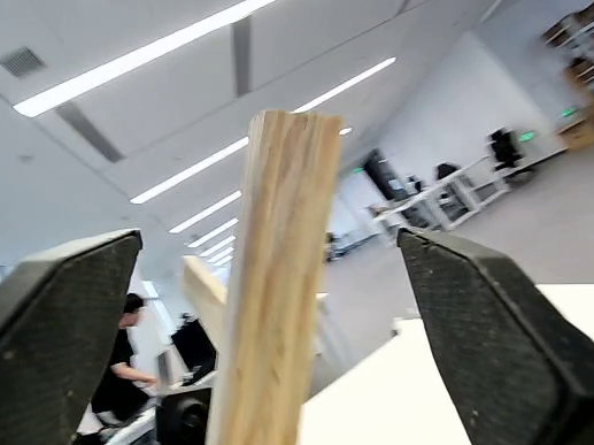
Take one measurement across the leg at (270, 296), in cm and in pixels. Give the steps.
Physical span ≈ 2.4 cm
Edges: (227, 291), (315, 303)
Apparent span = √((315 - 227)² + (303 - 291)²) = 89 px
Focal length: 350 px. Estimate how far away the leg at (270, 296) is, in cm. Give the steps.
Depth = focal length · physical span / apparent span = 350 · 2.4 / 89 = 9.4 cm
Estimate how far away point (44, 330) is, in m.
0.06
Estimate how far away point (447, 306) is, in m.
0.07
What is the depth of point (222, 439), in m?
0.10
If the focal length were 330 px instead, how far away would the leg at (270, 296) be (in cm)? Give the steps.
Depth = focal length · physical span / apparent span = 330 · 2.4 / 89 = 8.9 cm
